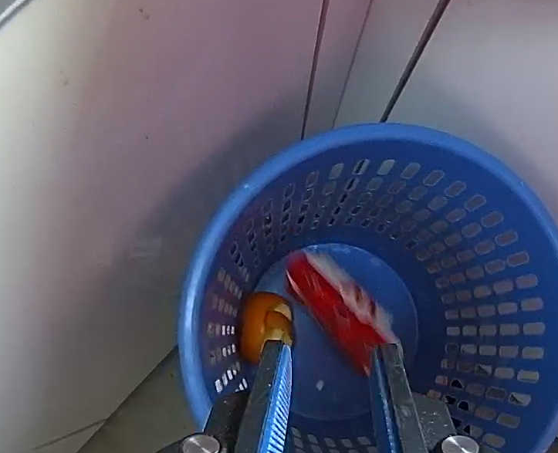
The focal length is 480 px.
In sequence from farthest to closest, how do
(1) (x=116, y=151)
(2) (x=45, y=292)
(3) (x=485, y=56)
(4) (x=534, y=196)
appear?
1. (4) (x=534, y=196)
2. (3) (x=485, y=56)
3. (2) (x=45, y=292)
4. (1) (x=116, y=151)

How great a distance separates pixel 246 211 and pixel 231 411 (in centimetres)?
18.0

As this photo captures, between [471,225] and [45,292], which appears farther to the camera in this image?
[471,225]

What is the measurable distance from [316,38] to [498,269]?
20.8 centimetres

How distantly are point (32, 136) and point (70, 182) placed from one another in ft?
0.130

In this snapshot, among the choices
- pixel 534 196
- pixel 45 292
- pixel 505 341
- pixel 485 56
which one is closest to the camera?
pixel 45 292

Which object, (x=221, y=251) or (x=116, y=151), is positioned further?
(x=221, y=251)

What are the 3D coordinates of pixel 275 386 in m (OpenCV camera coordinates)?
(-0.001, 0.035, 0.101)

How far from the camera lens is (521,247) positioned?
292mm

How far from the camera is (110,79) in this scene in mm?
157

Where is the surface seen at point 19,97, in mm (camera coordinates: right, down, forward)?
(-80, -39, 126)

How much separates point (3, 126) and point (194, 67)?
9.2 centimetres

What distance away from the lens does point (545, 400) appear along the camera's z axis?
0.261 meters

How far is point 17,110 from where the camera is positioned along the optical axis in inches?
5.08

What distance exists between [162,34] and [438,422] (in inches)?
6.02

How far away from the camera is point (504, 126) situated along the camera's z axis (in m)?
0.276

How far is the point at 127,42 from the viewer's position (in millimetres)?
150

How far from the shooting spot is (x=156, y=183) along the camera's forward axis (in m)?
0.248

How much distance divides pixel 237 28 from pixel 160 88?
4.4 cm

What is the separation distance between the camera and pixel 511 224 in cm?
29.0

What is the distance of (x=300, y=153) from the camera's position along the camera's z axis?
27.2 cm

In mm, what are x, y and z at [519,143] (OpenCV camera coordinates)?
(153, -55, 274)

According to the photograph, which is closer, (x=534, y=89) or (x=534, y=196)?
(x=534, y=89)
